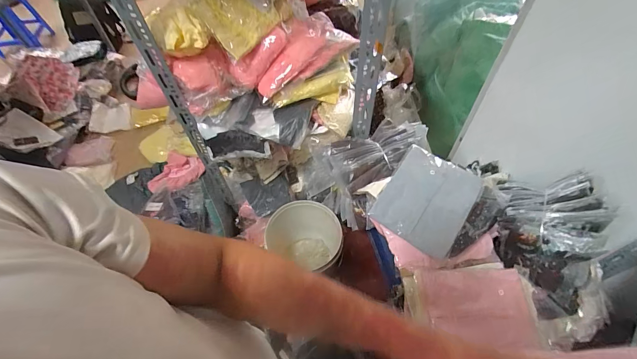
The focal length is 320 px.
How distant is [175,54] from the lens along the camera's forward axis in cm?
83.6

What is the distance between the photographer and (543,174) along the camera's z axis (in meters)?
1.253

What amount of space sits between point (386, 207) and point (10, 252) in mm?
701

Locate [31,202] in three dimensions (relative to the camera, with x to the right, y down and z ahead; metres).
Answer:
(-0.191, 0.015, 0.213)

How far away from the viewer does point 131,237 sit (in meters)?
0.257

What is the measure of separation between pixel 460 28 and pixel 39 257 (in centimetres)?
212.3

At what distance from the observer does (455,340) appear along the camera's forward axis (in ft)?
0.848

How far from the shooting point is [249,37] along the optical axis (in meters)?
0.903

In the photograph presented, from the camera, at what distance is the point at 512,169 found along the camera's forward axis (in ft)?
4.295

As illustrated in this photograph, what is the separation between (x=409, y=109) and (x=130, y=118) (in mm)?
1761

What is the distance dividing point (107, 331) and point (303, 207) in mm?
1126

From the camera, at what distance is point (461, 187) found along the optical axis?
80.5cm

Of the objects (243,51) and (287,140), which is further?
(287,140)

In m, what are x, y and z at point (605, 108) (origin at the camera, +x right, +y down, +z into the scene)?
(0.958, -0.236, 1.067)

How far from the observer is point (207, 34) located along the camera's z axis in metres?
0.862

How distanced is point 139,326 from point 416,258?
0.690 meters

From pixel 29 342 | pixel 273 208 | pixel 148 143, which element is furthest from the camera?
pixel 148 143

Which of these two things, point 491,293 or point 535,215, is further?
point 535,215

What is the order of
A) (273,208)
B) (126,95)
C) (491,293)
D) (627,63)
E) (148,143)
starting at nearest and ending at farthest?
(491,293), (627,63), (273,208), (148,143), (126,95)

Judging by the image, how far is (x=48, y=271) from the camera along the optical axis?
0.197 metres

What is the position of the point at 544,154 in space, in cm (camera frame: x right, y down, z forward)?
(87.1, -9.7, 123.5)

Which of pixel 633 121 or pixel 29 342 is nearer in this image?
pixel 29 342

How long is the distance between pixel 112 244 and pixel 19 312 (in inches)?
2.88
